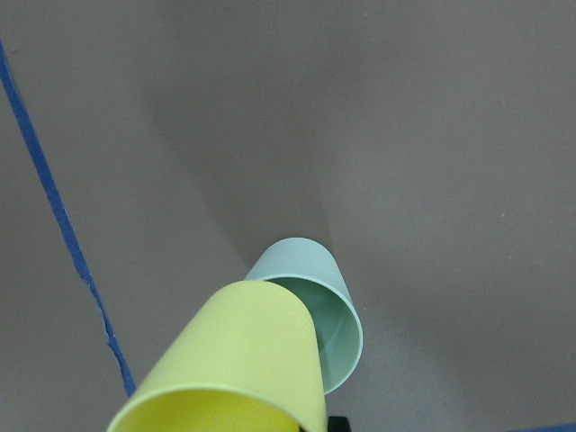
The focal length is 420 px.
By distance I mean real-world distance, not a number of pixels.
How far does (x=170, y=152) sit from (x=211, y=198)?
0.041m

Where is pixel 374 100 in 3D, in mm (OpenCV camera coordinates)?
(54, -72, 261)

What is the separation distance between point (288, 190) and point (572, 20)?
19.6 cm

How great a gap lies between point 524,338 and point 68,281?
34.0 cm

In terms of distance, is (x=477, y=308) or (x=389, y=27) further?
(x=477, y=308)

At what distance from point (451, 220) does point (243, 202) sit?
14.1 cm

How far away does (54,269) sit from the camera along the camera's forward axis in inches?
12.27

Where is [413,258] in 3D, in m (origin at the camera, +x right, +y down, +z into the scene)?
(0.087, 0.031, 0.289)

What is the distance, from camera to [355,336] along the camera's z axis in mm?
220

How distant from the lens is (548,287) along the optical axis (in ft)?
0.945

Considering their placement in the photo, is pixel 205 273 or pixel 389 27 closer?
pixel 389 27

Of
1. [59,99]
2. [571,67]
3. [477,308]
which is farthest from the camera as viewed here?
[477,308]

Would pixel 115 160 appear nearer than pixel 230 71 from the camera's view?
No

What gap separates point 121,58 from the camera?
0.867 feet

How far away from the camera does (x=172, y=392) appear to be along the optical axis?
15.1 cm

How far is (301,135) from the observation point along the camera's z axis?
0.887ft

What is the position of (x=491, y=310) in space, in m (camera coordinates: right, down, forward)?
(0.145, 0.069, 0.296)

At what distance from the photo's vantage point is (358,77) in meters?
0.258

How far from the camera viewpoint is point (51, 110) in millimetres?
277

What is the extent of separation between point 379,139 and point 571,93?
0.387 feet

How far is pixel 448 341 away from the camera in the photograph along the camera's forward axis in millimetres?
306

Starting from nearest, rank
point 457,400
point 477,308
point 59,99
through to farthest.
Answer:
point 59,99 < point 477,308 < point 457,400

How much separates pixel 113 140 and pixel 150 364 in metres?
0.176
